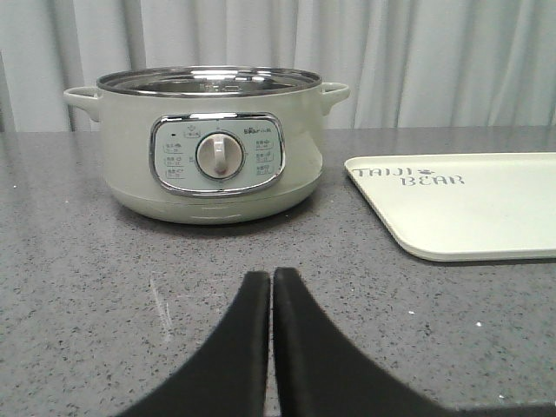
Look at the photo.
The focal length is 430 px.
The gap from the gripper tips to the pot at (x=209, y=145) is around 258 mm.
The gap from the gripper tips to the cream-white tray at (x=467, y=206) is around 407 mm.
